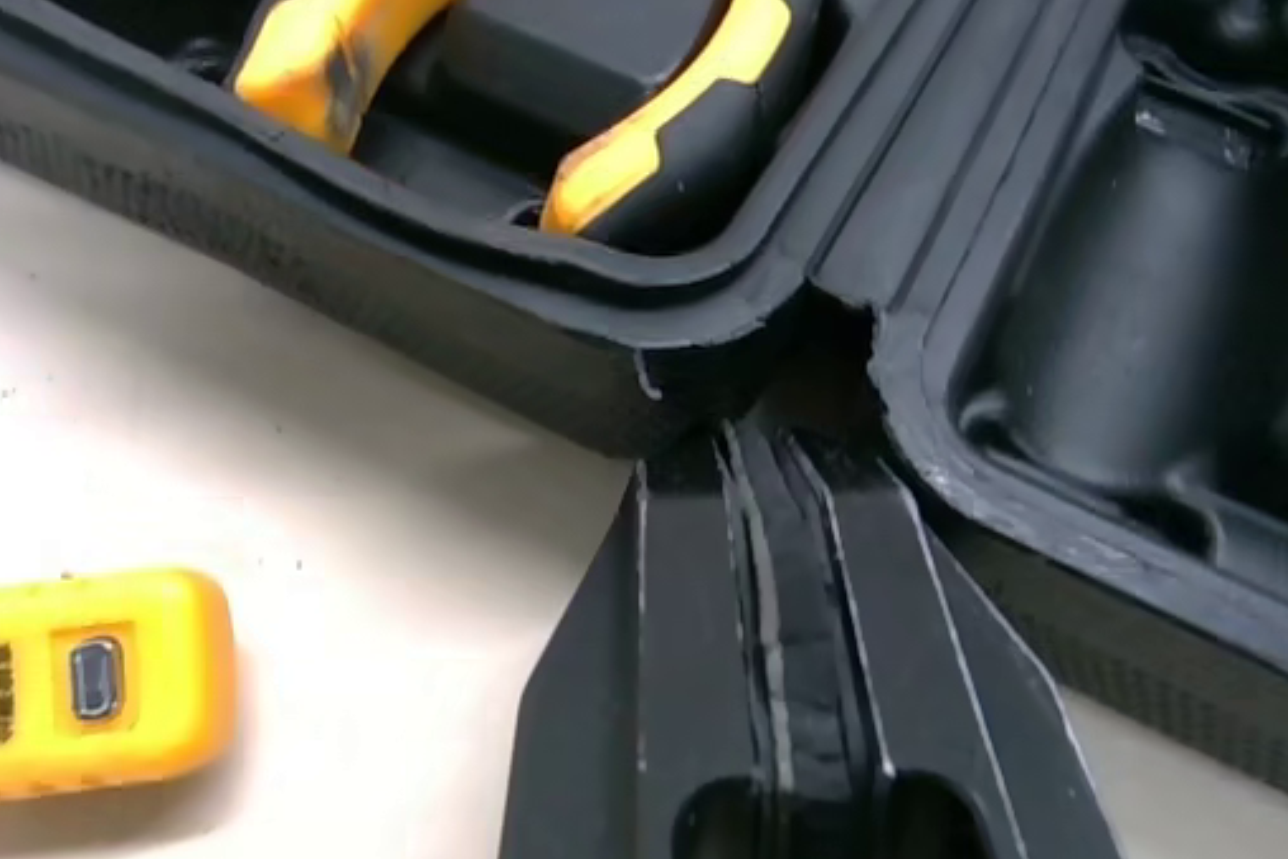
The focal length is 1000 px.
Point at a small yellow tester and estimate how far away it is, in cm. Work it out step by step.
Position in the image: (46, 682)
Endpoints: (60, 580), (84, 789)
Size in the image = sqrt((84 - 60)^2 + (789 - 580)^2) = 210 px
True size ≈ 1.8 cm
Distance from the camera = focal length * true size / size in the image = 1000 * 1.8 / 210 = 8.6 cm
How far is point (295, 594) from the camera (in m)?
0.102
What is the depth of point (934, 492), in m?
0.078
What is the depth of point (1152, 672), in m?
0.087
